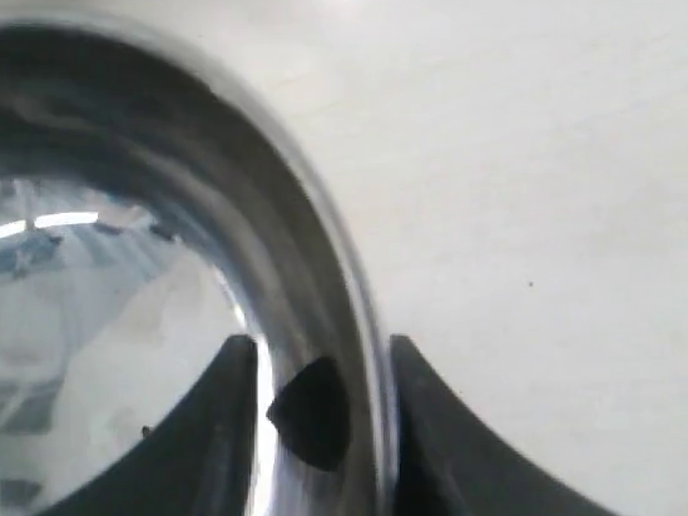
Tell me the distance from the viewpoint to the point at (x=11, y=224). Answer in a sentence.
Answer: I'd say 15.0 cm.
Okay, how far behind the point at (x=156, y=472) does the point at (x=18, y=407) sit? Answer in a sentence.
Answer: It's 7.2 cm deeper.
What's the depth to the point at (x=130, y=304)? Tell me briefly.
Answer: Depth: 15.1 cm.
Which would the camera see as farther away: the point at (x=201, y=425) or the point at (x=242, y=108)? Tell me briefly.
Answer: The point at (x=242, y=108), I'd say.
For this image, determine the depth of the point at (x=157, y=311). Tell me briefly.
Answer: Roughly 15.1 cm.
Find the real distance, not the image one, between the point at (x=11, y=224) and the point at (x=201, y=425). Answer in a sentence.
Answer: They're about 9.4 cm apart.
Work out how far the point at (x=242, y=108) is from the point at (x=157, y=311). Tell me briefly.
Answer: 5.8 cm
